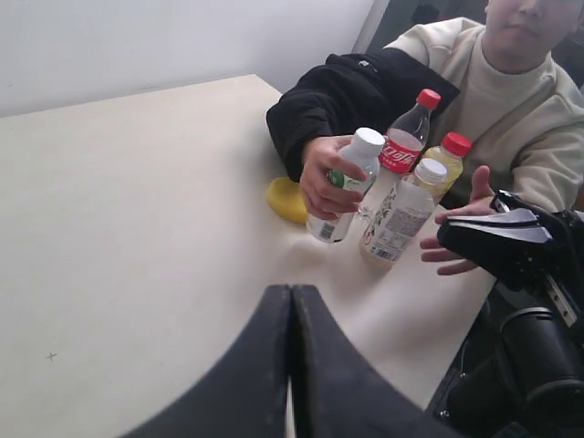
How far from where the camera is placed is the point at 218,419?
62 millimetres

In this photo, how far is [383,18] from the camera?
1361 mm

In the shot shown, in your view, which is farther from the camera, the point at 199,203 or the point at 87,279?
the point at 199,203

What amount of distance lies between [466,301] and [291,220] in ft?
0.983

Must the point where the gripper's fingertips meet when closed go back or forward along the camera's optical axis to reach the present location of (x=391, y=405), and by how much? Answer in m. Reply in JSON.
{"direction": "back", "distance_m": 0.053}

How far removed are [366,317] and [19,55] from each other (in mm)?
607

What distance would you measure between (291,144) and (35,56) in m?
0.395

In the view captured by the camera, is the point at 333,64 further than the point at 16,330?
Yes

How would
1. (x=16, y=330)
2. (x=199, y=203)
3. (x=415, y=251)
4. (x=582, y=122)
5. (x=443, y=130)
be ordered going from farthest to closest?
(x=443, y=130) > (x=582, y=122) > (x=415, y=251) > (x=199, y=203) > (x=16, y=330)

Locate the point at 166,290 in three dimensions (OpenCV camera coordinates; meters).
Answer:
(-0.146, 0.109, 0.534)

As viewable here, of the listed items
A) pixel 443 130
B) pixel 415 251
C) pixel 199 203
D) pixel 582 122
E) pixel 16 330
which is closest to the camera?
pixel 16 330

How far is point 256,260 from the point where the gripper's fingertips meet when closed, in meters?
0.504

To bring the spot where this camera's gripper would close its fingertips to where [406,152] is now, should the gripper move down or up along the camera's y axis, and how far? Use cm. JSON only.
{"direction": "up", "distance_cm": 10.3}

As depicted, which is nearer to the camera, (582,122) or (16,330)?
(16,330)

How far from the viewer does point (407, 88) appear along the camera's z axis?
857 mm

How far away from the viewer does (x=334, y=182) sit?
1.711 ft

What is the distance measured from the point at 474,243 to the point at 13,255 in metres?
0.479

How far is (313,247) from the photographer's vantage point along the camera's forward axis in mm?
677

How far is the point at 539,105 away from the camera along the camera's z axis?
2.792 ft

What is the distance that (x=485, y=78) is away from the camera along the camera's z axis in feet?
2.834

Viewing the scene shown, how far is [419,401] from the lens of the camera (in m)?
0.534

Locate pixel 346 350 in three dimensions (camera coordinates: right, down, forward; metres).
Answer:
(0.011, 0.028, 0.084)

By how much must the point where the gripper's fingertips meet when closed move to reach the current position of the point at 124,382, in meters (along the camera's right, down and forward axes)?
(-0.162, 0.146, 0.320)

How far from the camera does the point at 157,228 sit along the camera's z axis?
60.5 cm

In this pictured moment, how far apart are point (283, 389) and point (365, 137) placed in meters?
0.443

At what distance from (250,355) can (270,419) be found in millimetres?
20

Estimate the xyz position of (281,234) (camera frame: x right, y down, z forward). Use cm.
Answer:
(-1.3, 5.3, 67.6)
